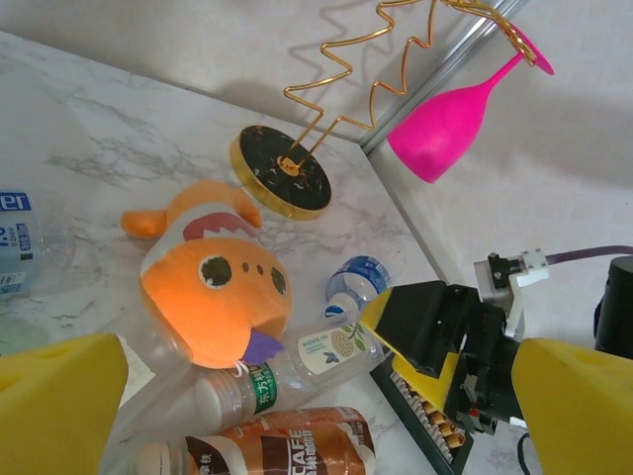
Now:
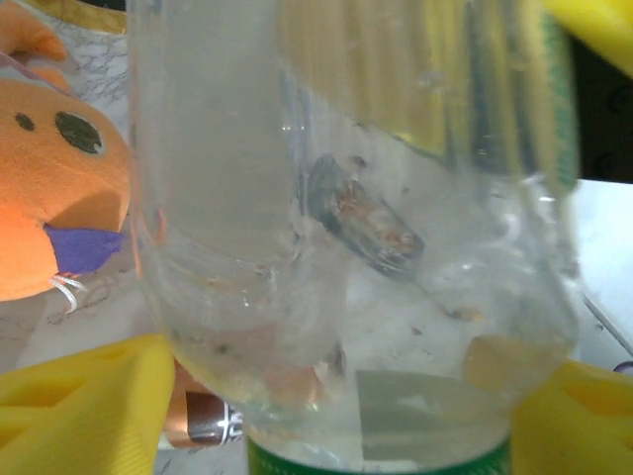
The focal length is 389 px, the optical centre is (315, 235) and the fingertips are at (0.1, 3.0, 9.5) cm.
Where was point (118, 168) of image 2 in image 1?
[289, 306]
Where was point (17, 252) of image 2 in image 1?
[231, 340]
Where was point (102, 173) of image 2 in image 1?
[283, 306]
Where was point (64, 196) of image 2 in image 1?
[266, 315]
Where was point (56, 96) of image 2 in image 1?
[272, 258]
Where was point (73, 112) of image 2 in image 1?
[277, 268]
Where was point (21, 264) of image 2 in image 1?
[228, 347]
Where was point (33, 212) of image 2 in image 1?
[250, 319]
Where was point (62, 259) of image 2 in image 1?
[248, 352]
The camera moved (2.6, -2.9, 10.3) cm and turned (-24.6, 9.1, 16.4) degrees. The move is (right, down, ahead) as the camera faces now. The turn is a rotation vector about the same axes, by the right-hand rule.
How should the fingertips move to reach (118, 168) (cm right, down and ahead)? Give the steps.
Match in image 1: (289, 306)
Lens distortion: small
Without the rotation = (289, 306) rotated by (24.6, -9.1, -16.4) degrees = (222, 152)
Disparity in x = 222 - 118 = 104 px
Pixels from centre = 222 - 315 = -93 px
Depth = (focal length * move right - pixels from centre * move ahead) / disparity = (389 * 2.6 - (-93) * 10.3) / 104 = (1011.4 - (-957.9)) / 104 = 1969.3 / 104 = 18.9 cm
Right of the camera = (x - centre x) * depth / focal length = (118 - 315) * 18.9 / 389 = -9.6 cm
Down from the camera = (y - centre y) * depth / focal length = (168 - 235) * 18.9 / 389 = -3.3 cm
Offset = (right, down, depth) - fingertips = (-9.6, -3.3, 18.9) - (0.1, 3.0, 9.5) = (-9.7, -6.3, 9.4) cm
If I closed now, would that point be between the fingertips? no
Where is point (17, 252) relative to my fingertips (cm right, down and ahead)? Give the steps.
Match in image 1: (231, 340)
Lens distortion: small
Without the rotation = (231, 340) rotated by (24.6, -9.1, -16.4) degrees = (178, 201)
Disparity in x = 178 - 17 = 161 px
Pixels from centre = 178 - 315 = -137 px
Depth = (focal length * move right - pixels from centre * move ahead) / disparity = (389 * 2.6 - (-137) * 10.3) / 161 = (1011.4 - (-1411.1)) / 161 = 2422.5 / 161 = 15.0 cm
Right of the camera: about -11.7 cm
Down from the camera: about 0.7 cm
Offset = (right, down, depth) - fingertips = (-11.7, 0.7, 15.0) - (0.1, 3.0, 9.5) = (-11.8, -2.3, 5.5) cm
If I closed now, would that point be between the fingertips? no
